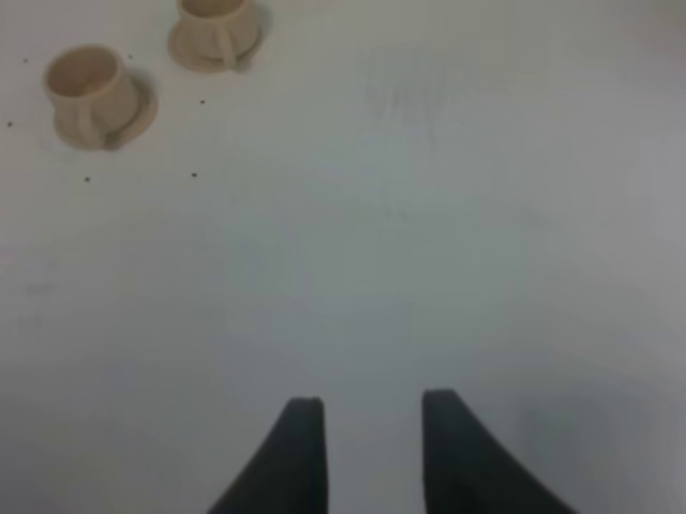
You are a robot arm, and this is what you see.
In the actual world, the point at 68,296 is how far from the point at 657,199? Best guess: 31.4 centimetres.
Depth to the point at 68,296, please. Roughly 33.6 centimetres from the viewpoint.
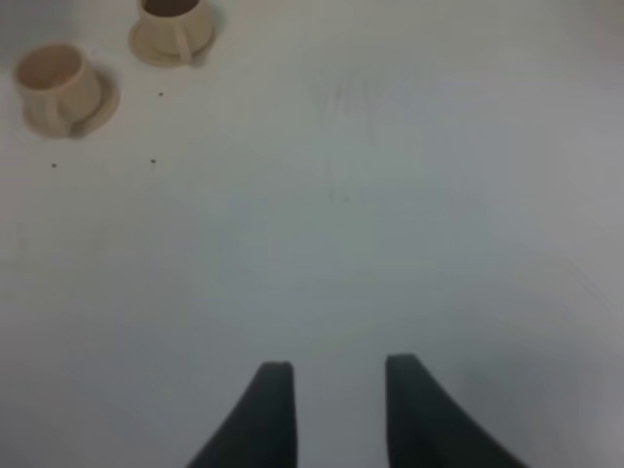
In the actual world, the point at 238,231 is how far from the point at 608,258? Best guess: 20.9 centimetres.
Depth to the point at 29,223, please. Roughly 35.5 centimetres from the viewpoint.
